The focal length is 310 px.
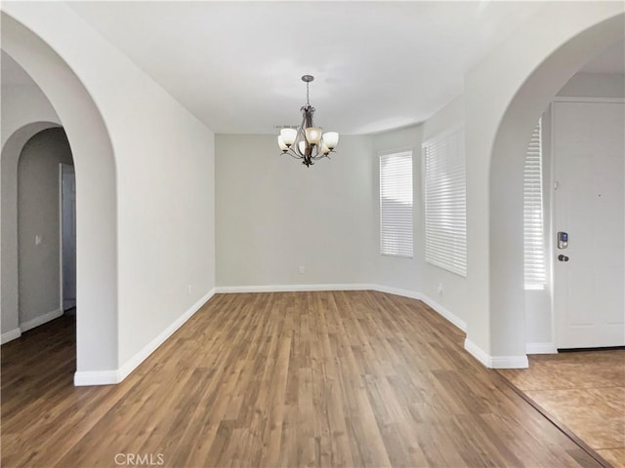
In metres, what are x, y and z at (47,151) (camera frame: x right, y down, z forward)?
(-3.53, -1.10, 4.07)

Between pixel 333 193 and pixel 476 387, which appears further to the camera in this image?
pixel 333 193

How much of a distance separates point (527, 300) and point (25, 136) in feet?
18.6

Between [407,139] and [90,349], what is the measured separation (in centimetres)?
493

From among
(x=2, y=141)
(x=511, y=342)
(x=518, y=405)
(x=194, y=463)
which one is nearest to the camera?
(x=194, y=463)

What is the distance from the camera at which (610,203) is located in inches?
119

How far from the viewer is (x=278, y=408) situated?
2.15 metres

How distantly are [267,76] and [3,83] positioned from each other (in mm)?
2765

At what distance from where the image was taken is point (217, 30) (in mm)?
2320

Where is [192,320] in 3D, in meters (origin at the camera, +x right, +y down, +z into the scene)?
(-1.59, 1.15, 4.06)

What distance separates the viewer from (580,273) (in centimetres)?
301

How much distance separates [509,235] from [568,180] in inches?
39.7

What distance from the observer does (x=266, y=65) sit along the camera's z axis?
9.46 ft

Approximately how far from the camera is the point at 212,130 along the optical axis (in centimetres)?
521

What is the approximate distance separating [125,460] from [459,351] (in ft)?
9.32

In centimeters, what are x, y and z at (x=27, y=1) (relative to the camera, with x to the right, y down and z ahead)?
(-165, -135, 177)

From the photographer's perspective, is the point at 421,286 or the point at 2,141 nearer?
the point at 2,141

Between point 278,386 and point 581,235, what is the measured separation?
3207 mm

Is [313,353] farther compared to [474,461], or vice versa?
[313,353]

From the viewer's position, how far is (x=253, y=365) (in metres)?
2.78

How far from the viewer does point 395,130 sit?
17.0 feet

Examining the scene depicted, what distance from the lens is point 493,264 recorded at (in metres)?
2.69

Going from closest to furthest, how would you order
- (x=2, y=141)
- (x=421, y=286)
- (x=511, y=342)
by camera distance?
(x=511, y=342) < (x=2, y=141) < (x=421, y=286)
